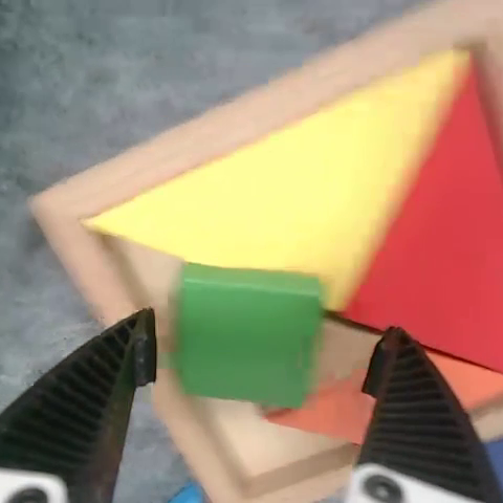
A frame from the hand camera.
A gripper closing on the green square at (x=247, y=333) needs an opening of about four centimetres.
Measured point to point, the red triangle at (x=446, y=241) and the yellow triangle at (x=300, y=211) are four centimetres apart.
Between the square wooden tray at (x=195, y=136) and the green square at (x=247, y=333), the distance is five centimetres.
